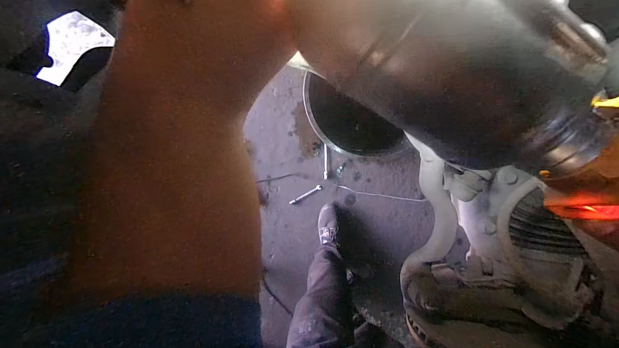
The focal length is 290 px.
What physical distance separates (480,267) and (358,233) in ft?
3.318

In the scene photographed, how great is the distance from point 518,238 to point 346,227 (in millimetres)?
1056

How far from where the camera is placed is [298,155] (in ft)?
4.624

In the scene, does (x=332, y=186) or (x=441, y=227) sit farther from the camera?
(x=332, y=186)

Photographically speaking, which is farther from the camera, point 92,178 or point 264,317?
point 264,317

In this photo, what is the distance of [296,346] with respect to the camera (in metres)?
0.630

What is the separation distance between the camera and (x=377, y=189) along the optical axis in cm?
137.4

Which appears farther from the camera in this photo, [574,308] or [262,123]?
[262,123]

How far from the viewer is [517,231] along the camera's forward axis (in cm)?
35.8

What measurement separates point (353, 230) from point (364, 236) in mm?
59

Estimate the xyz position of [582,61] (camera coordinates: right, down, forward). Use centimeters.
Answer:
(9.6, -4.0, 10.2)

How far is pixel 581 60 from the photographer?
10.2cm

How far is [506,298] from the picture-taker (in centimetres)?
33.5

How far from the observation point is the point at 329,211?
1.342 m

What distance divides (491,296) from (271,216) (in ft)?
3.749

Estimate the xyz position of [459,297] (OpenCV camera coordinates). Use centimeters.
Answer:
(18.4, 15.2, 35.5)

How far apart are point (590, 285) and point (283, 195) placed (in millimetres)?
1209

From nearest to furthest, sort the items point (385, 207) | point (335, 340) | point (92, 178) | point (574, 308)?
point (92, 178)
point (574, 308)
point (335, 340)
point (385, 207)

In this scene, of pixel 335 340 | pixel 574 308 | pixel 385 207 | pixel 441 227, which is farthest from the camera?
pixel 385 207

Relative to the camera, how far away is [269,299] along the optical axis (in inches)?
54.89

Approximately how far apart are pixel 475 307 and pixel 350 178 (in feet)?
3.474

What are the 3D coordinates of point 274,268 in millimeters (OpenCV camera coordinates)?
(-169, 457, 1402)

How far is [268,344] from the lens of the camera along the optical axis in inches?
52.80
